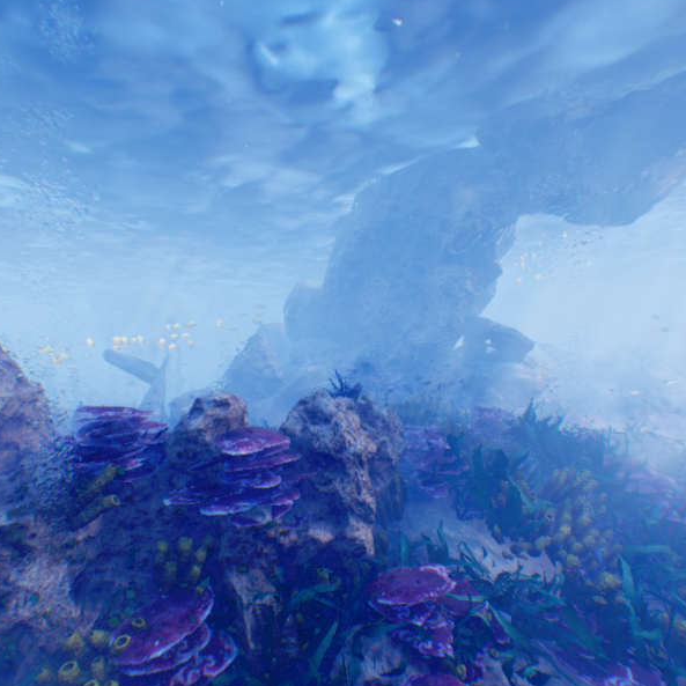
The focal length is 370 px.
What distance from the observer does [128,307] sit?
43.9 metres

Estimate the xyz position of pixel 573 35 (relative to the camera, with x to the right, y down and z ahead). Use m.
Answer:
(6.57, -8.79, 10.68)

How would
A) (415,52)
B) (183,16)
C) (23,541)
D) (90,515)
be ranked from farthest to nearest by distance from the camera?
(415,52)
(183,16)
(90,515)
(23,541)

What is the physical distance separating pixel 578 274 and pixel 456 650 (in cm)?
5695

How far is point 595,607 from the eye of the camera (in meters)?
4.51

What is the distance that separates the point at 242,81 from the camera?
11685 mm

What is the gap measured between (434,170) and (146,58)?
38.9ft

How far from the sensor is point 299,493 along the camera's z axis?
16.3 ft

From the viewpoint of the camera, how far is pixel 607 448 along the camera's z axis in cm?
875

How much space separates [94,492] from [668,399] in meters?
29.0

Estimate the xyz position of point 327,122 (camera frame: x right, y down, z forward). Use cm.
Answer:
(-58, -840, 1403)

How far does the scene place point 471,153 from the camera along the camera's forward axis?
16.3 m

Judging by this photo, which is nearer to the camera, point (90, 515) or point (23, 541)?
point (23, 541)

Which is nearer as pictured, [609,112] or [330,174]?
[609,112]

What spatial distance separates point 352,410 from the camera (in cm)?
594

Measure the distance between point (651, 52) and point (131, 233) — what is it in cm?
2764

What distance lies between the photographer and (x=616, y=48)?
11.3 m

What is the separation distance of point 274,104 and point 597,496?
1440cm

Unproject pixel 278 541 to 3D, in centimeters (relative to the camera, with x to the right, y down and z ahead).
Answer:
(-84, 256, 476)

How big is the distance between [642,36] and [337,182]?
12198 millimetres

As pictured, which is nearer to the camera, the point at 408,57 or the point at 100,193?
the point at 408,57

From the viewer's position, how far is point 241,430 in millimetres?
4946

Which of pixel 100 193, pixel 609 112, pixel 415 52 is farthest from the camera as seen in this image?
pixel 100 193
